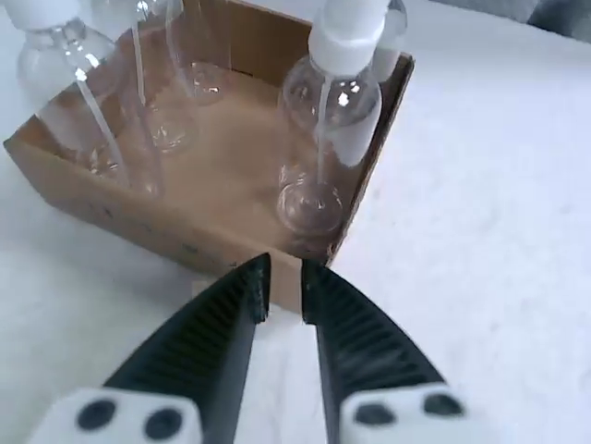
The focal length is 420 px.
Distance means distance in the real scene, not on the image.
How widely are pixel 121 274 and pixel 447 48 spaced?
0.32 meters

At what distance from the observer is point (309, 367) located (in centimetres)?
19.8

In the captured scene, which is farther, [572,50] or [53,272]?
[572,50]

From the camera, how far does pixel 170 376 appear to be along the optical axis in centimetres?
8.7

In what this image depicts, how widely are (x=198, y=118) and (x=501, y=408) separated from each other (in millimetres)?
241

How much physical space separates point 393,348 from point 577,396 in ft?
0.54

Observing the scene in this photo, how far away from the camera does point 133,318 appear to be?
0.676 feet

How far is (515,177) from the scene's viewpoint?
11.11 inches

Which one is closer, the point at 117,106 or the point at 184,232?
the point at 184,232

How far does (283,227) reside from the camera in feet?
0.79

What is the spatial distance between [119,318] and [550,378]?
21.5 centimetres

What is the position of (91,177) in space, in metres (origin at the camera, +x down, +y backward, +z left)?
(-0.020, -0.186, 0.094)

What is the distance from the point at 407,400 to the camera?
0.258 feet

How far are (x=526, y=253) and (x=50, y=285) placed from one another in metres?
0.26

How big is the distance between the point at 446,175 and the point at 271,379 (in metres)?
0.17

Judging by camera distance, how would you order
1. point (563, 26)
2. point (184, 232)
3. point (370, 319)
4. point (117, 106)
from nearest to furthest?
point (370, 319)
point (184, 232)
point (117, 106)
point (563, 26)

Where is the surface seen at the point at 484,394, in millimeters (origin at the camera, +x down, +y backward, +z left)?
(82, -199, -86)

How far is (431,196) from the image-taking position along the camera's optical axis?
26.6 cm

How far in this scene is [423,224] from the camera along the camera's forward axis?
25.3 cm

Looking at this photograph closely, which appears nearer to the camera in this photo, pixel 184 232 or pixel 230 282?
pixel 230 282

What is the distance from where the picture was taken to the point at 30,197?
0.24 m

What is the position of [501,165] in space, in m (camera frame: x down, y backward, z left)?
(-0.039, -0.288, -0.137)

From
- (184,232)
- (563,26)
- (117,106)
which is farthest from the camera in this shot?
(563,26)
